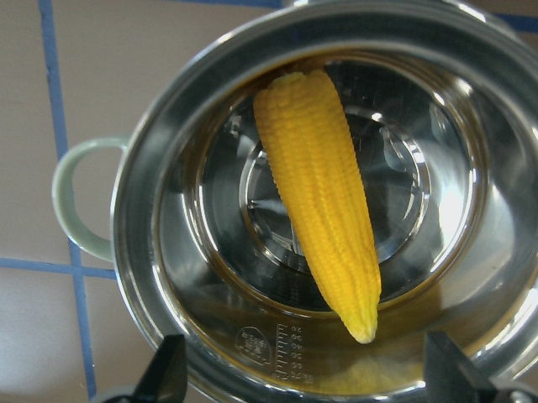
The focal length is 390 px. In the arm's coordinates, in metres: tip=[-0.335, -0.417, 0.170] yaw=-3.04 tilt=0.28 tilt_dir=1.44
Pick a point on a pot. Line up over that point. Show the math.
Pot: at (435, 81)
Spot straight below the gripper: (300, 245)
Error right in the picture ≈ 0.075 m
Error up in the picture ≈ 0.096 m
Picture right, in the arm's axes = (cos(yaw), sin(yaw)) = (cos(-3.04), sin(-3.04)) = (-0.995, -0.101)
Picture up, in the arm's axes = (-sin(yaw), cos(yaw)) = (0.101, -0.995)
Move = error right × picture right + error up × picture up = 0.075 × (-0.995, -0.101) + 0.096 × (0.101, -0.995) = (-0.065, -0.103) m
New position = tip + move = (-0.335, -0.417) + (-0.065, -0.103) = (-0.400, -0.520) m
Length of the move = √((-0.065)² + (-0.103)²) = 0.122 m
Lined up before the move (within 0.02 m)? 0.122 ≥ 0.02, so no
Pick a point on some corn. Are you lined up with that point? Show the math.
Corn: at (301, 123)
Spot straight below the gripper: (300, 245)
Error right in the picture ≈ 0.000 m
Error up in the picture ≈ 0.076 m
Picture right, in the arm's axes = (cos(yaw), sin(yaw)) = (cos(-3.04), sin(-3.04)) = (-0.995, -0.101)
Picture up, in the arm's axes = (-sin(yaw), cos(yaw)) = (0.101, -0.995)
Move = error right × picture right + error up × picture up = 0.000 × (-0.995, -0.101) + 0.076 × (0.101, -0.995) = (0.008, -0.076) m
New position = tip + move = (-0.335, -0.417) + (0.008, -0.076) = (-0.327, -0.493) m
Length of the move = √(0.008² + (-0.076)²) = 0.076 m
Lined up (within 0.02 m)? 0.076 ≥ 0.02, so no
